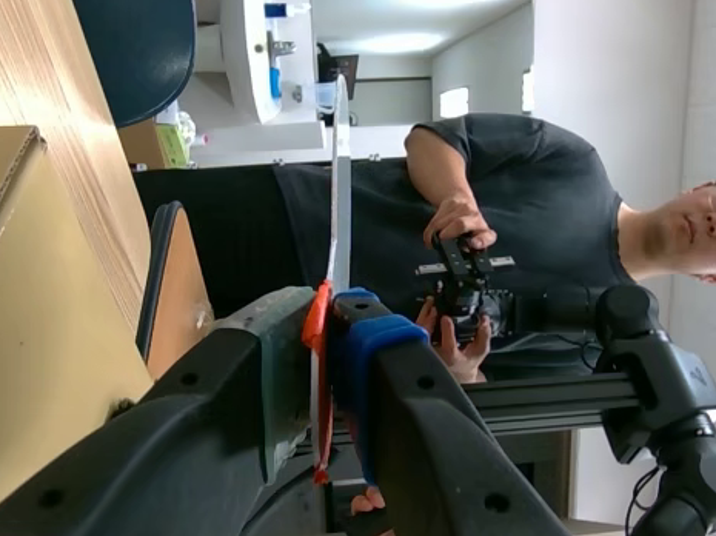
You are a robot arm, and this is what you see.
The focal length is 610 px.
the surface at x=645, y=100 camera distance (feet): 8.7
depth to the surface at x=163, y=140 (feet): 6.4
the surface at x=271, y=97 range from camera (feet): 7.9
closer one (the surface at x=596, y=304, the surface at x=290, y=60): surface at x=596, y=304
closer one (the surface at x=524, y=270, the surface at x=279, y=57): surface at x=524, y=270
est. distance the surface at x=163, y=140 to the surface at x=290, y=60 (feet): 2.5
